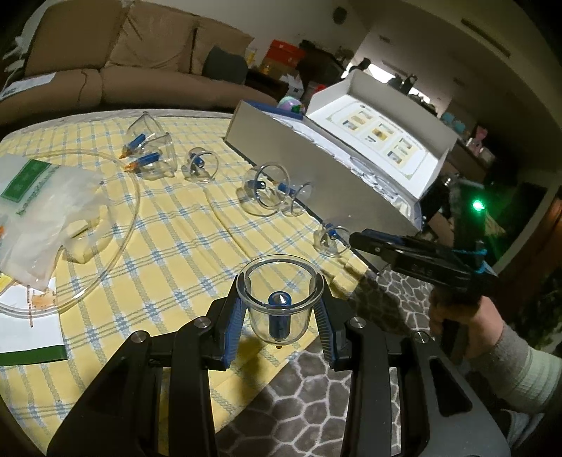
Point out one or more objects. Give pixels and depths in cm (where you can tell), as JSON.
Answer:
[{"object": "clear cup", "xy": [280, 302]}, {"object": "yellow checked cloth", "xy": [169, 225], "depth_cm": 21.7}, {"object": "sixth small cup", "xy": [330, 239], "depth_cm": 34.5}, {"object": "open box", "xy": [316, 176], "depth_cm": 35.2}]

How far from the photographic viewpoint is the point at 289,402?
13.7cm

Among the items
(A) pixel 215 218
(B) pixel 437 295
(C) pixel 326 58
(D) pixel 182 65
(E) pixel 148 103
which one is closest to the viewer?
(B) pixel 437 295

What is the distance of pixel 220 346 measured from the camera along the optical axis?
66 millimetres

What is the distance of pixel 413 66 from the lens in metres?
2.848

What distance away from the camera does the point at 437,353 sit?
0.160 ft

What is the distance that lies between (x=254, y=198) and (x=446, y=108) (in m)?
4.969

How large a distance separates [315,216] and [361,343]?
321 millimetres

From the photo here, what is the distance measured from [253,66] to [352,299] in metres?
2.325

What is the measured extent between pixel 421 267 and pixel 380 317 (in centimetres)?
14.3

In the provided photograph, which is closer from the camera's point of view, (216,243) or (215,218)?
(216,243)

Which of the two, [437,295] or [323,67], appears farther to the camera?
[323,67]

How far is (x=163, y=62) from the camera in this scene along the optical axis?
37.00 inches

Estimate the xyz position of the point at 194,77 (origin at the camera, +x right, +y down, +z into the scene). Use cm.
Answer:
(-52.9, -93.6, 104.9)

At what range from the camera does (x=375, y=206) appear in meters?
0.309

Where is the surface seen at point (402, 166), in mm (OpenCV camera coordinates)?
(346, -168, 522)

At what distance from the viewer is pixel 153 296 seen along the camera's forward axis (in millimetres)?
155

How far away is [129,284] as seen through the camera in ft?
0.491
